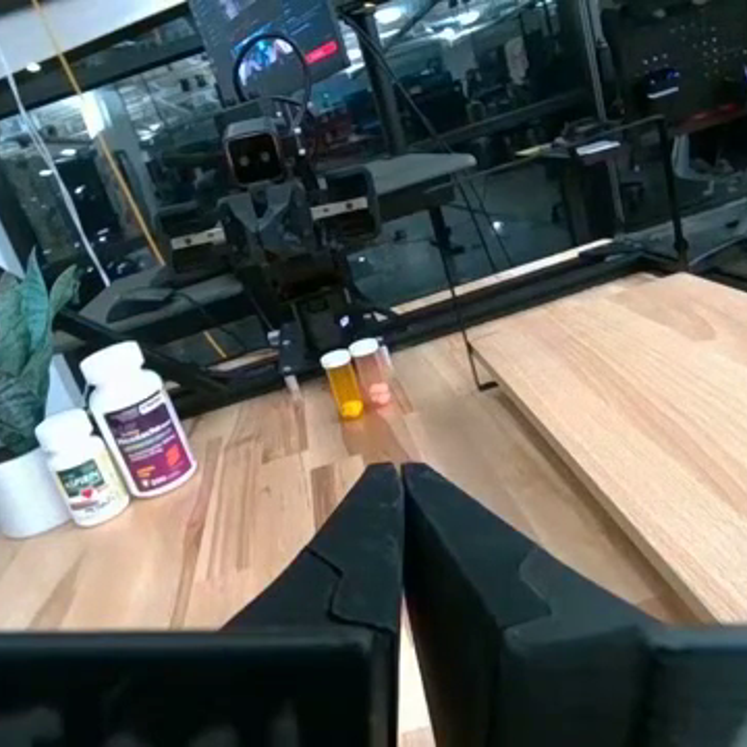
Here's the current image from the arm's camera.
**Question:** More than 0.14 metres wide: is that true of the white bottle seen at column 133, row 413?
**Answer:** No.

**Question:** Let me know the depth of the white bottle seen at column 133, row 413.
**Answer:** 56.5 centimetres.

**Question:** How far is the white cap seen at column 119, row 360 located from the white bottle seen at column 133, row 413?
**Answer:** 4.8 centimetres.

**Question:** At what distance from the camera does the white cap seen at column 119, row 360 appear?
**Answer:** 56.8 centimetres.

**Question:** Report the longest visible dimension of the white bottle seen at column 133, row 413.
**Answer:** 13.5 centimetres.

